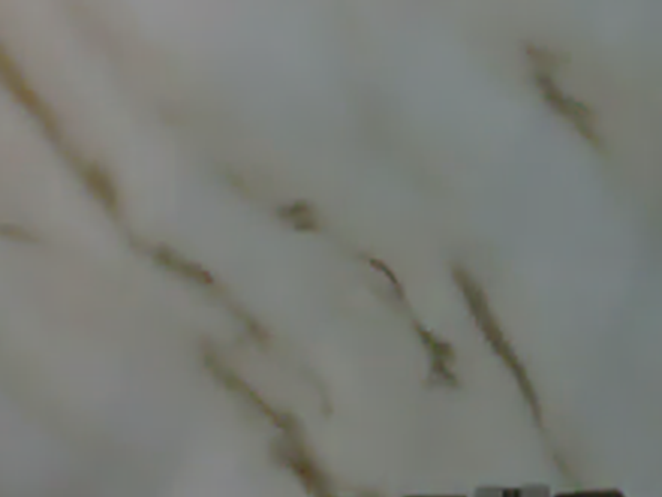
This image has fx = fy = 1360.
As far as I can tell, pixel (266,70) is 35.9 centimetres from the camera.
The segment joining pixel (236,453) and pixel (636,359) has a length of 11.0 centimetres.
Measured from the camera, pixel (34,432) is 38.7 centimetres away.
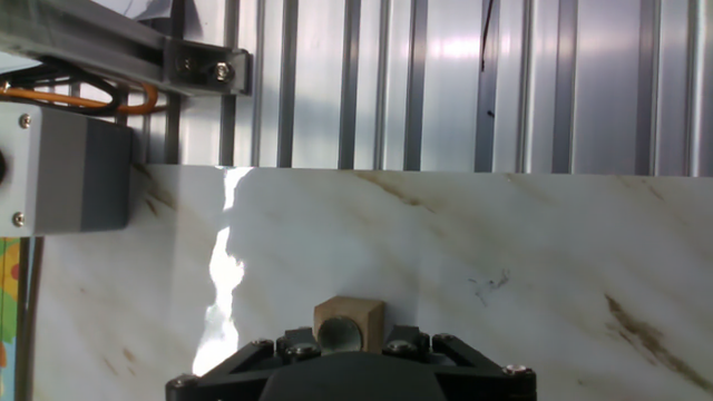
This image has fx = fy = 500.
As far as I can tell, pixel (538,291) is 27.1 centimetres from the camera.
The segment joining pixel (6,363) and pixel (414,77) has a length of 34.0 centimetres.
Measured from the camera, pixel (414,77) is 29.4 centimetres away.
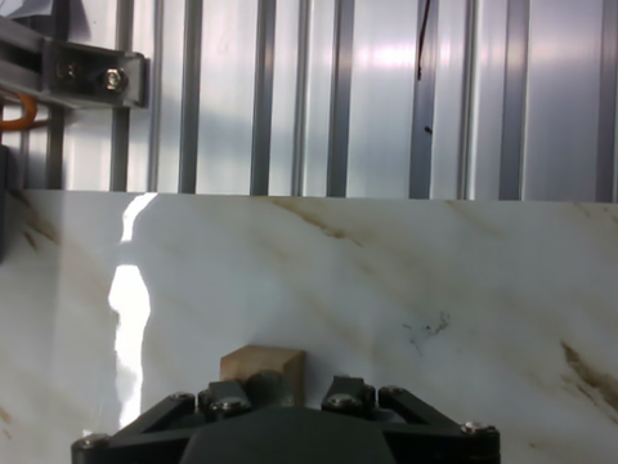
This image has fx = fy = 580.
As far as I can tell, pixel (179,36) is 30.3 centimetres from the camera.
The segment joining pixel (179,36) and pixel (330,124) has a length of 9.4 centimetres.
Measured from the camera, pixel (146,168) is 30.7 centimetres away.
